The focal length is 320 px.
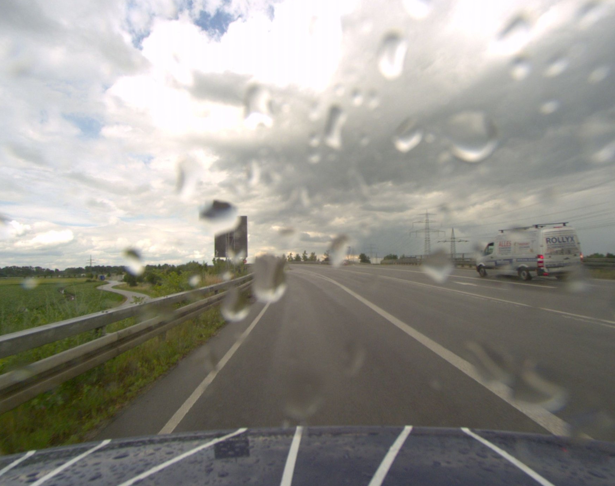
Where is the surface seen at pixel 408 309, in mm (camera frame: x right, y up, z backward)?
(3184, -2093, -10091)

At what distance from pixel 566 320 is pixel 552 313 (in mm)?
1042

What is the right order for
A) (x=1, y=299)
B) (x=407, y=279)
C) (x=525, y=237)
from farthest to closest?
(x=1, y=299) → (x=407, y=279) → (x=525, y=237)

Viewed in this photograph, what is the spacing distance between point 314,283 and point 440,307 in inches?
515

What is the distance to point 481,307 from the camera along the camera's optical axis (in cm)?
976

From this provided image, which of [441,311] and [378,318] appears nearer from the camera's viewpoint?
[378,318]

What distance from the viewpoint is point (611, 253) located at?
1322 centimetres

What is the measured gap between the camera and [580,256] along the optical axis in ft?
43.3

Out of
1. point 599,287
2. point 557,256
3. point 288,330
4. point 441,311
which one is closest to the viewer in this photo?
point 288,330

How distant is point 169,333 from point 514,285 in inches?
605

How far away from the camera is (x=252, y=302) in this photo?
47.7ft

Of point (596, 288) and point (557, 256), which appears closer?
point (596, 288)

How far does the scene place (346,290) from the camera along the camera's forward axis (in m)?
16.5

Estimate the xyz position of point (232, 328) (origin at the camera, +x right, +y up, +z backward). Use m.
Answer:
(-1.97, -2.23, -8.21)

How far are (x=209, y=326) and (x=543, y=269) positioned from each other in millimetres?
14586

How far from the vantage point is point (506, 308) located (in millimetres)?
9515

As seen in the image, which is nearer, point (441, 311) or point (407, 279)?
point (441, 311)

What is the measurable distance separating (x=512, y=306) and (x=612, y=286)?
6867mm

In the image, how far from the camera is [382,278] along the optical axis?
23880 millimetres

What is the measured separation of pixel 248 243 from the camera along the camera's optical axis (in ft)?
63.0

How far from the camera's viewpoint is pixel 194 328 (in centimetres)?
756

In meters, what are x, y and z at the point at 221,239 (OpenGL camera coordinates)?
(-5.22, 0.15, -19.33)

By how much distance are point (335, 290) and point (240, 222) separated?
23.3 feet
